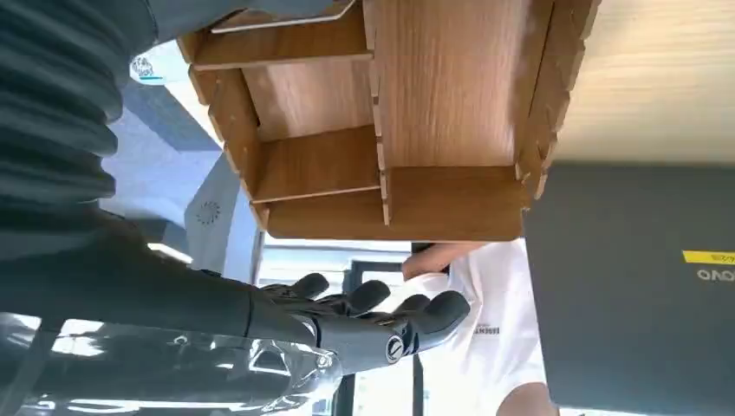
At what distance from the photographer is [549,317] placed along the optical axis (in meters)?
0.326

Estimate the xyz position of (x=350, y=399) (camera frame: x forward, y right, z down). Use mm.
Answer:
(3176, -151, 1601)

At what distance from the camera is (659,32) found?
258mm

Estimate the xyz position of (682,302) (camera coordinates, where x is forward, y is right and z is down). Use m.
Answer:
(0.323, 0.274, 0.079)

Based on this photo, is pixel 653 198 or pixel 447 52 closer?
pixel 447 52

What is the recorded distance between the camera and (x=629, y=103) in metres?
0.322

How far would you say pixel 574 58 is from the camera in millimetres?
180

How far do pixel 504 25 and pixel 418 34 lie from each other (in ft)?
0.162

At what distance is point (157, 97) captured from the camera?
1.586 metres

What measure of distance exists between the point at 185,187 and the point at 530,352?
2.265m

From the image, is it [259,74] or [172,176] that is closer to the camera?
[259,74]

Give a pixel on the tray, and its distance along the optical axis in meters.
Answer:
(433,94), 0.250 meters

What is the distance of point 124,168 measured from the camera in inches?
87.82

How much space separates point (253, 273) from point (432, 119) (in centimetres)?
144.5

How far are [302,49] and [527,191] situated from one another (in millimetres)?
178

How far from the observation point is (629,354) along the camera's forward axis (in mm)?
304

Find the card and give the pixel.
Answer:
(273, 21)

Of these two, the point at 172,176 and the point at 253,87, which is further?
the point at 172,176

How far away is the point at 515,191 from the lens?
27.4 cm
